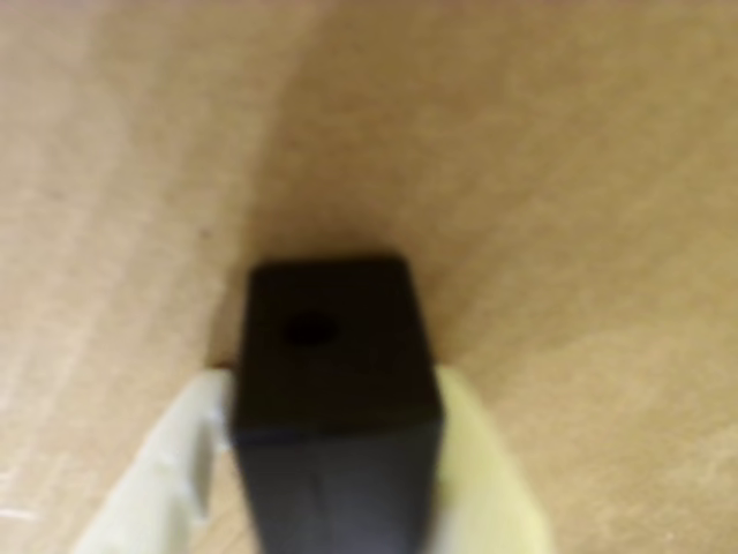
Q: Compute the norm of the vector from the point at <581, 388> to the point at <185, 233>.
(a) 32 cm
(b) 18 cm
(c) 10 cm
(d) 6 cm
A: d
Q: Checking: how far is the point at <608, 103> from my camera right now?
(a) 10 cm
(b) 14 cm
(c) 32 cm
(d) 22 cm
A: a
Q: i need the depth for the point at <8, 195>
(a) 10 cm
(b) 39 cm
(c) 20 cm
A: a
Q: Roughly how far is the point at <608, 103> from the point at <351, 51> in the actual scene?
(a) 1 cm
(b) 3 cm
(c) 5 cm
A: b
